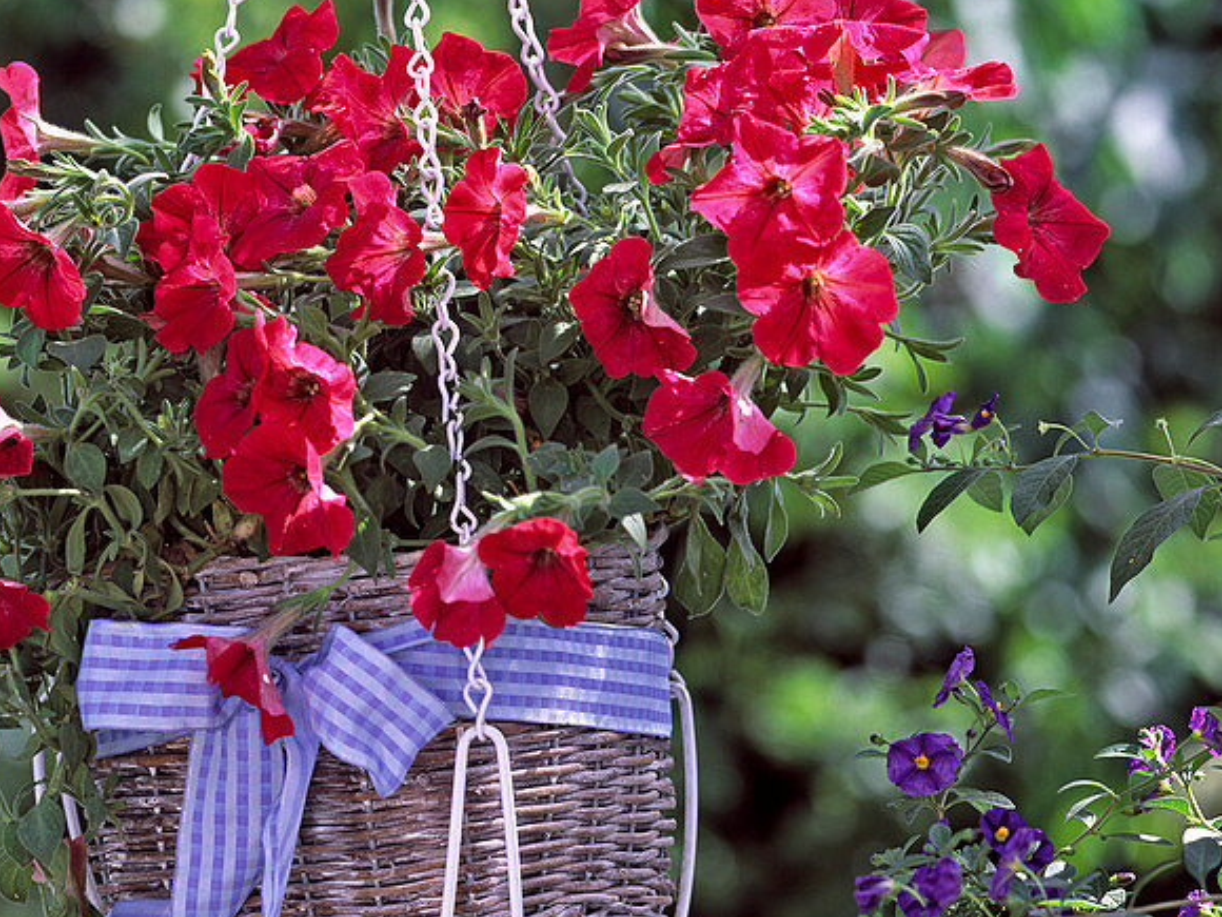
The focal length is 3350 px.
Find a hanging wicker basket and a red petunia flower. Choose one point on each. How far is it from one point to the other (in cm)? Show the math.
Hanging wicker basket: at (399, 894), depth ≈ 124.9 cm
Red petunia flower: at (715, 431), depth ≈ 117.0 cm
Offset across the image ≈ 20.1 cm
Depth offset = 124.9 − 117.0 = 7.9 cm
Total distance = √(offset across the image² + depth offset²) = √(20.1² + 7.9²) = 21.6 cm
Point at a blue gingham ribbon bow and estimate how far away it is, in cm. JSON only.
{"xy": [268, 814], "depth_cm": 123.8}
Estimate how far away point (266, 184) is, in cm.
123.3
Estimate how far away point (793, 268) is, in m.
1.155
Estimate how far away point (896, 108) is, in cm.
123.7
